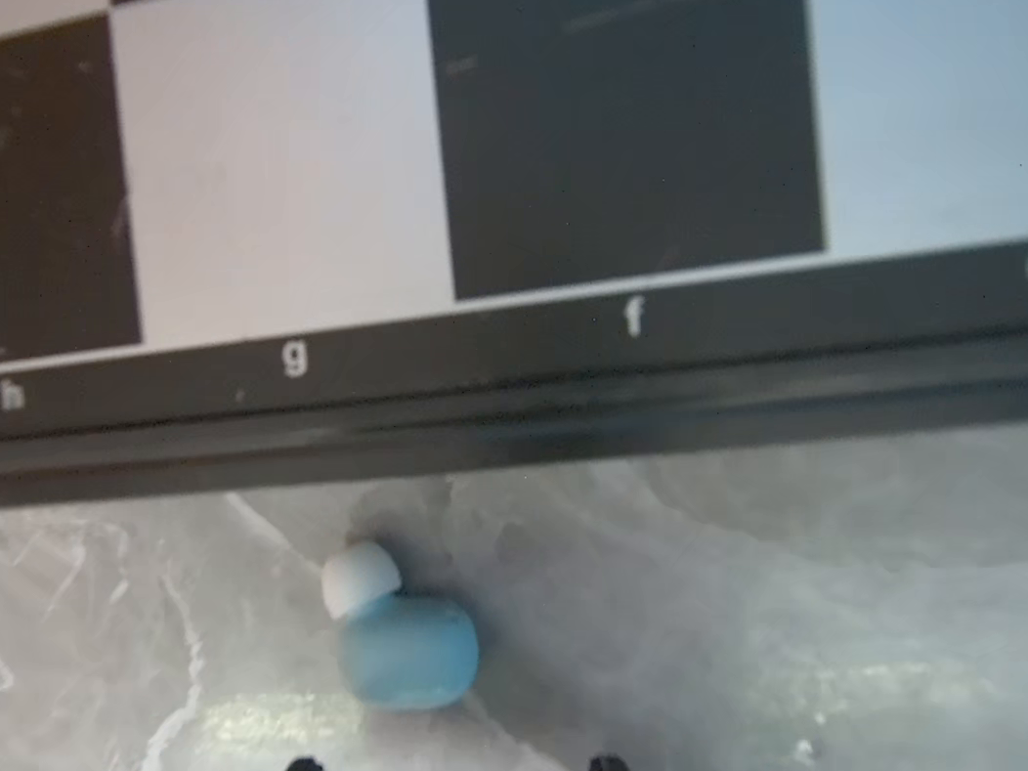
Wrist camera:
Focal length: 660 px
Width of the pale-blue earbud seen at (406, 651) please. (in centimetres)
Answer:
Something like 2.0 centimetres.
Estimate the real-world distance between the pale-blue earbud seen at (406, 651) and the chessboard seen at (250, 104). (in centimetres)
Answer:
It comes to 7.1 centimetres.
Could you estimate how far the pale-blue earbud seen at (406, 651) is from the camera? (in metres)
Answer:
The depth is 0.097 metres.
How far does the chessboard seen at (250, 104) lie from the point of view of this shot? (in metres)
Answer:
0.072 metres or so.
